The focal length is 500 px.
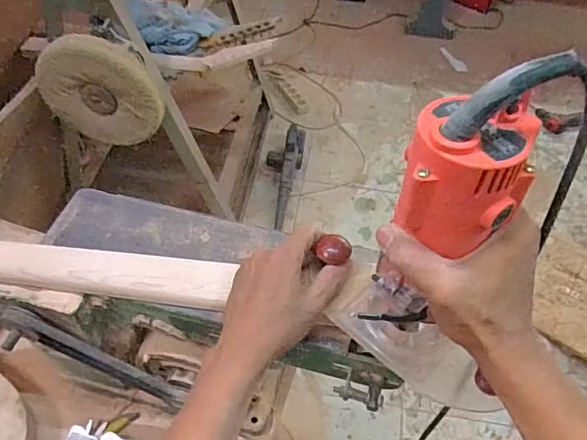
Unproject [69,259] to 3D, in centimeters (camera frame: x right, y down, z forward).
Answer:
(-22.1, 3.9, 49.3)

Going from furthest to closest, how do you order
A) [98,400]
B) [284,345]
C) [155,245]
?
[98,400], [155,245], [284,345]

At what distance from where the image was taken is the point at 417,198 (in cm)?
29.6

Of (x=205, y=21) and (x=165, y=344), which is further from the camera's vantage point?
(x=205, y=21)

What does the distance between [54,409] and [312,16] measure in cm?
231.9

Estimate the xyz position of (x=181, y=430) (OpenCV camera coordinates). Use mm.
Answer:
(-80, 151, 357)

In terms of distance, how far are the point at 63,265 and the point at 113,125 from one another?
2.291 ft

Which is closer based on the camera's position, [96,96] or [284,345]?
[284,345]

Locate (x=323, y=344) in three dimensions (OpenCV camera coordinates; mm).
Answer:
(28, 116, 468)

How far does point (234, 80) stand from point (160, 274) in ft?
5.034

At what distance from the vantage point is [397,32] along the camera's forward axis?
2477mm

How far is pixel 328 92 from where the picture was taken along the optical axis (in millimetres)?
2116

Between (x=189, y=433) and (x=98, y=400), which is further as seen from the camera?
(x=98, y=400)

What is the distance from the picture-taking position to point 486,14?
97.73 inches

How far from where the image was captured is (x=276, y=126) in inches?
78.65

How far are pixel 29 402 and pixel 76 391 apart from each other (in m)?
0.057

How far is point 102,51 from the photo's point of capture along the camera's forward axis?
3.199ft

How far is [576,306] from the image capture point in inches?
58.93

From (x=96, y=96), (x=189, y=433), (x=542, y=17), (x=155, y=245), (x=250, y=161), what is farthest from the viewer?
(x=542, y=17)

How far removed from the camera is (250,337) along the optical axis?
0.402 meters

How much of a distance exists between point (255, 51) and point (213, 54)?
0.115m

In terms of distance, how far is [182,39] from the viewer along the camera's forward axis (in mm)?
1287

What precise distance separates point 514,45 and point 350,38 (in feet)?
2.656
